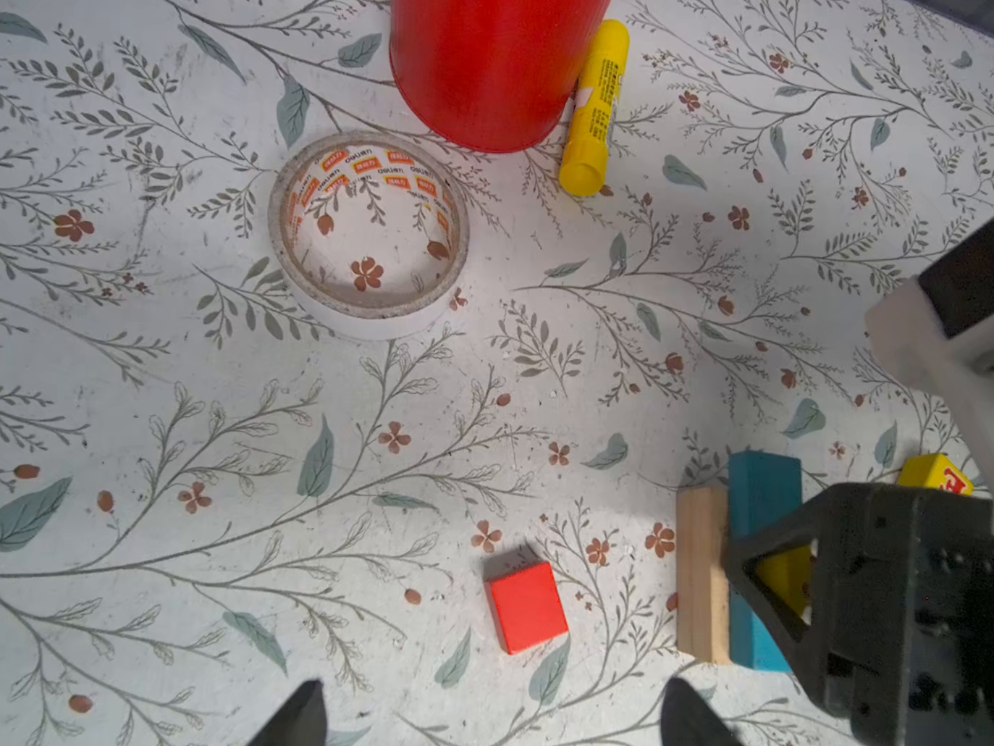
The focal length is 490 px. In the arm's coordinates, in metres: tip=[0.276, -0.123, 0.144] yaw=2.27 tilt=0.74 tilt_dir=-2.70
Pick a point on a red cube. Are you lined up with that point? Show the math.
Red cube: at (529, 605)
Spot straight below the gripper: (420, 628)
Error right in the image ≈ 0.047 m
Error up in the image ≈ 0.009 m
Image right, in the arm's axes = (cos(yaw), sin(yaw)) = (cos(2.27), sin(2.27)) = (-0.644, 0.765)
Image up, in the arm's axes = (-sin(yaw), cos(yaw)) = (-0.765, -0.644)
Move = error right · image right + error up · image up = 0.047 · (-0.644, 0.765) + 0.009 · (-0.765, -0.644) = (-0.037, 0.030) m
Target = tip + move = (0.276, -0.123) + (-0.037, 0.030) = (0.239, -0.093) m
Length of the move = √((-0.037)² + 0.030²) = 0.048 m
Lined up (within 0.02 m)? 0.048 ≥ 0.02, so no
